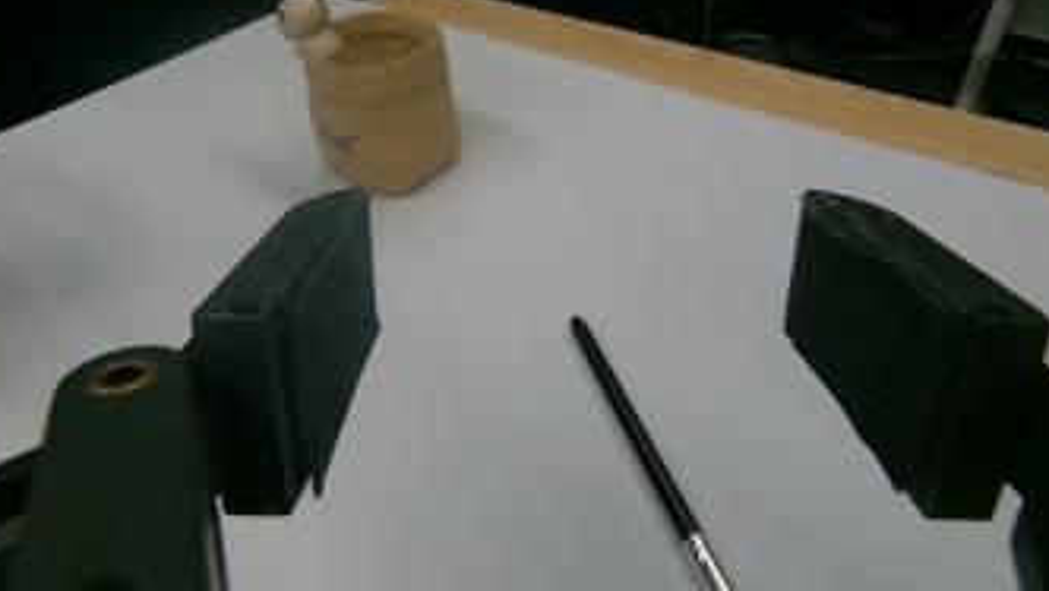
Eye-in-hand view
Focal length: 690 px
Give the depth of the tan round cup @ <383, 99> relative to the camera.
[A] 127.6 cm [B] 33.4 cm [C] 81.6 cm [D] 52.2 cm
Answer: B
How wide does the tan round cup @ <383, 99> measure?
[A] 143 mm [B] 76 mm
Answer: B
